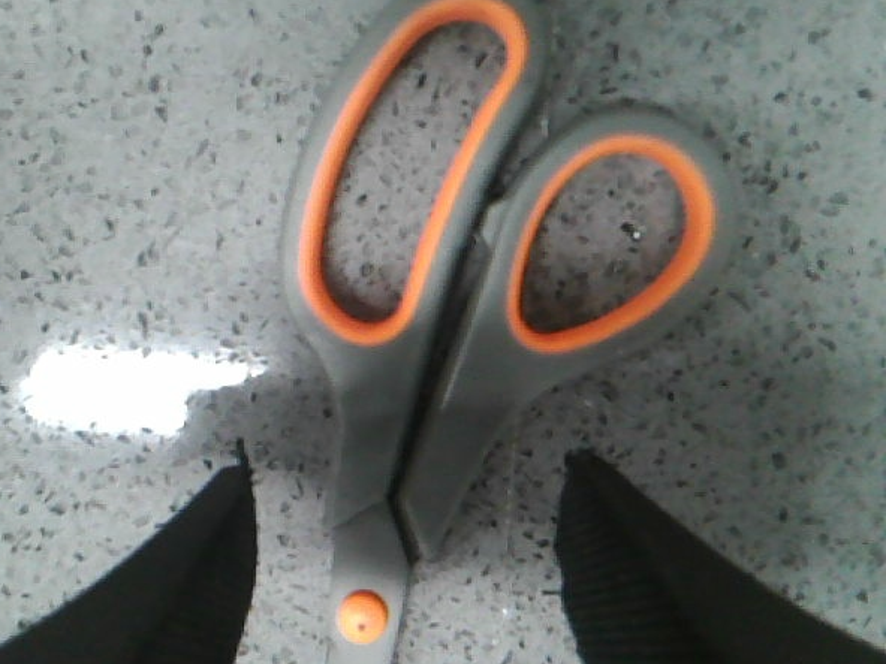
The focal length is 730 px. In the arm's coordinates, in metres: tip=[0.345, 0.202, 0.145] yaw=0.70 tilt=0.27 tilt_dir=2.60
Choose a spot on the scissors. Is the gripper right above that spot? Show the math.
Scissors: at (422, 407)
Spot straight below the gripper: (426, 471)
Gap right in the image ≈ 0.000 m
Gap up in the image ≈ 0.012 m
Image right, in the arm's axes = (cos(yaw), sin(yaw)) = (cos(0.70), sin(0.70)) = (0.765, 0.644)
Image up, in the arm's axes = (-sin(yaw), cos(yaw)) = (-0.644, 0.765)
Move = gap right × image right + gap up × image up = 0.000 × (0.765, 0.644) + 0.012 × (-0.644, 0.765) = (-0.008, 0.009) m
Target = tip + move = (0.345, 0.202) + (-0.008, 0.009) = (0.337, 0.211) m
Distance to move = √((-0.008)² + 0.009²) = 0.012 m
Lined up (within 0.02 m)? 0.012 < 0.02, so yes
